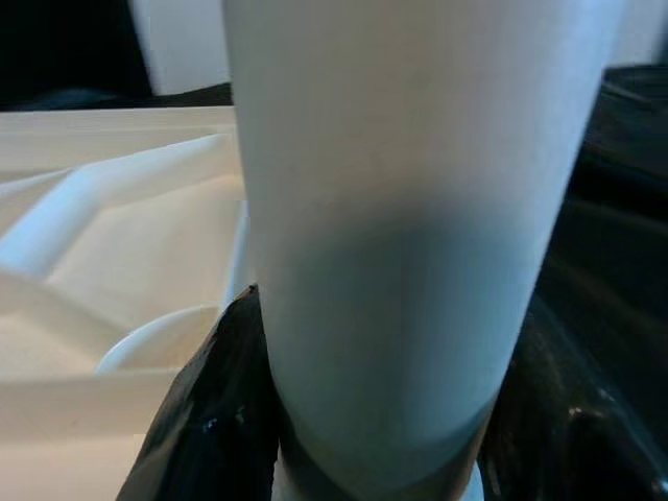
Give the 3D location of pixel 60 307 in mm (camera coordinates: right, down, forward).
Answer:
(-128, 28, 194)

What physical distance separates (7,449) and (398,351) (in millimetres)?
147

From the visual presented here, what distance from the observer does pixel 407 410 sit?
55 millimetres

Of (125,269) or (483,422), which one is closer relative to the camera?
(483,422)

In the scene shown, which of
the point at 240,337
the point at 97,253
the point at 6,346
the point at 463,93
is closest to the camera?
the point at 463,93

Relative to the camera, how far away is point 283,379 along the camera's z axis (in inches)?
2.43

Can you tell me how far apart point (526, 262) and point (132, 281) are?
0.20 meters

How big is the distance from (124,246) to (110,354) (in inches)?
3.69

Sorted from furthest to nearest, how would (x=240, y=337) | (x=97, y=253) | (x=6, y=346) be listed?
1. (x=97, y=253)
2. (x=6, y=346)
3. (x=240, y=337)

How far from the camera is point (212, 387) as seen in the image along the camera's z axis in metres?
0.06

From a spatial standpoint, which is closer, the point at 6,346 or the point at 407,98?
the point at 407,98

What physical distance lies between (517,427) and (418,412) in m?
0.02

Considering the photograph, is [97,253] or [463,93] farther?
[97,253]

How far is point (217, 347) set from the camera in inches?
2.63

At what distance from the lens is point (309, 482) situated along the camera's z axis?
67 mm

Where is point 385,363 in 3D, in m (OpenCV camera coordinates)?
(0.006, 0.015, 0.052)

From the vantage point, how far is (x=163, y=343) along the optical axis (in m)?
0.16

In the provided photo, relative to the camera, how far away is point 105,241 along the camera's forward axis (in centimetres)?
24.5

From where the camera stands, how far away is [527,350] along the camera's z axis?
62 mm

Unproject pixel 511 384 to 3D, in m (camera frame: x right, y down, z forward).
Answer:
(0.026, 0.020, 0.062)

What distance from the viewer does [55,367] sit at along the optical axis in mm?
158

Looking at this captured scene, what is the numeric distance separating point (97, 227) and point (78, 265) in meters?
0.04

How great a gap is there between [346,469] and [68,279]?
20.7cm
